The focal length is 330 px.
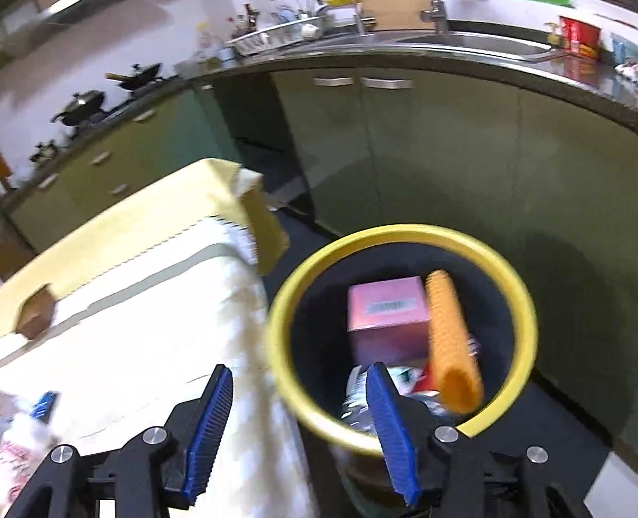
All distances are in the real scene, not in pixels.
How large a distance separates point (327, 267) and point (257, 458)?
0.21 meters

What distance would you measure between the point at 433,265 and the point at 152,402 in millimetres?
305

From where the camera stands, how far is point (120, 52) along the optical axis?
1569mm

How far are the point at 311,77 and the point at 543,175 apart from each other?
666 mm

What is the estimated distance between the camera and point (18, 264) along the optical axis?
1120 mm

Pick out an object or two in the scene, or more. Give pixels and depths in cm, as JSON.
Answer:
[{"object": "orange corrugated roll", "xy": [449, 337], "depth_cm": 24.7}, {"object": "yellow-rimmed bin", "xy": [404, 235], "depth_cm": 34.3}, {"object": "pink box", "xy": [383, 316], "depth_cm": 31.4}]

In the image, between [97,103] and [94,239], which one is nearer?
[94,239]

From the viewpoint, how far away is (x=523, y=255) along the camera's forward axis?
1.998ft

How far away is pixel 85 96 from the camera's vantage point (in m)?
1.38

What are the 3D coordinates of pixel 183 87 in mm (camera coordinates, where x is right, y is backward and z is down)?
(-739, -1540, -997)

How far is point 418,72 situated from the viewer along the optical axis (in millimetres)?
562

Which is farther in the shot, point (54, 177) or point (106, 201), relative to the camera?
point (106, 201)

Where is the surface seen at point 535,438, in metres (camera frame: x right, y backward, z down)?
(0.629, -0.661, 0.479)

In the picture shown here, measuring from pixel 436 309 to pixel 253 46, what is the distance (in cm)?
162.0

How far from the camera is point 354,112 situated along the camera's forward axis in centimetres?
80.0

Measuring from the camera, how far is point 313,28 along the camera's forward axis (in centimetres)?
122.2

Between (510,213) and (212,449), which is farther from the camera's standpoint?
(510,213)

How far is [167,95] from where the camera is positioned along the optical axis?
4.963 feet
